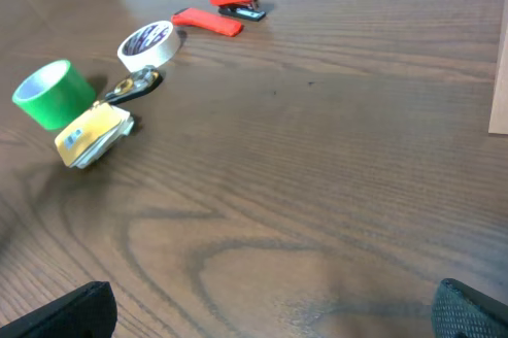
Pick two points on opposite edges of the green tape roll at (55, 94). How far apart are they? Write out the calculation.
True size ≈ 8.5 cm
Edge pixels: (30, 116), (79, 74)
Size in the image = sqrt((79 - 30)^2 + (116 - 74)^2) = 65 px
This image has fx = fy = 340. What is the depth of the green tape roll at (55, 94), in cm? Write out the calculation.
Depth = focal length * true size / size in the image = 340 * 8.5 / 65 = 44.5 cm
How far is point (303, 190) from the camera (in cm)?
26.0
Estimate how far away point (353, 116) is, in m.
0.290
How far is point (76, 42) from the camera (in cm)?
64.5
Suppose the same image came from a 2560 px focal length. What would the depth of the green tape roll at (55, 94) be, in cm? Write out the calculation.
Depth = focal length * true size / size in the image = 2560 * 8.5 / 65 = 334.8 cm
